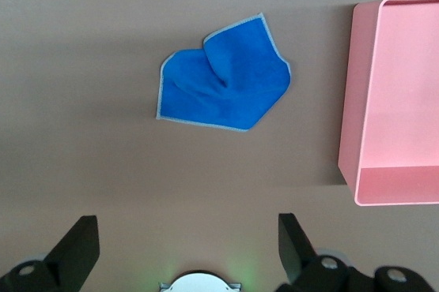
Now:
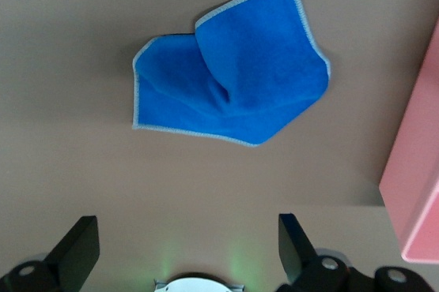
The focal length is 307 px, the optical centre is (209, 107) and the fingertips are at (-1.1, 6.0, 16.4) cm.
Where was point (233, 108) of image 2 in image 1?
[230, 90]
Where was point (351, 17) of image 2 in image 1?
[299, 36]
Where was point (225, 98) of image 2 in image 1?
[223, 85]
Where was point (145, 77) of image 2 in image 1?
[169, 77]
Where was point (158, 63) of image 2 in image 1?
[179, 66]
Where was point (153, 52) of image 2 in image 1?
[175, 59]
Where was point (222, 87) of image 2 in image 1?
[221, 80]
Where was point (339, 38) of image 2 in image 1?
[294, 49]
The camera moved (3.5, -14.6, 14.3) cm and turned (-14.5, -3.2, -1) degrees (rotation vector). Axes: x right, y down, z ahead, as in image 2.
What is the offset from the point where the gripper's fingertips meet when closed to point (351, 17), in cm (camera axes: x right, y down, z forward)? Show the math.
Same point in image 1: (299, 36)
Lens distortion: small
With the camera's turn undone = (299, 36) rotated by (14.5, 3.2, 1) degrees = (330, -53)
Shift in y = -53 − 17 = -70 px
Pixels from centre = -53 − 107 = -160 px
Depth = (focal length × move down − pixels from centre × move ahead) ÷ shift = (307 × (-14.6) − (-160) × 14.3) ÷ (-70) = (-4482.2 − (-2288)) ÷ (-70) = -2194.2 ÷ (-70) = 31.3 cm
Right of the camera ≈ 14.6 cm
Down from the camera ≈ -9.3 cm
Offset = (right, down, depth) − fingertips = (14.6, -9.3, 31.3) − (-1.1, 6.0, 16.4) = (15.7, -15.3, 14.9) cm
Between the fingers? no
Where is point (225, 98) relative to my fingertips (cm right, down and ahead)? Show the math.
Same point in image 1: (223, 85)
Lens distortion: small
With the camera's turn undone = (223, 85) rotated by (14.5, 3.2, 1) degrees = (243, 4)
Shift in y = 4 − 98 = -94 px
Pixels from centre = 4 − 107 = -103 px
Depth = (focal length × move down − pixels from centre × move ahead) ÷ shift = (307 × (-14.6) − (-103) × 14.3) ÷ (-94) = (-4482.2 − (-1472.9)) ÷ (-94) = -3009.3 ÷ (-94) = 32.0 cm
Right of the camera = (x − centre x) × depth ÷ focal length = (225 − 209) × 32.0 ÷ 307 = 1.7 cm
Down from the camera = (y − centre y) × depth ÷ focal length = (98 − 107) × 32.0 ÷ 307 = -0.9 cm
Offset = (right, down, depth) − fingertips = (1.7, -0.9, 32.0) − (-1.1, 6.0, 16.4) = (2.8, -6.9, 15.6) cm
Between the fingers? no
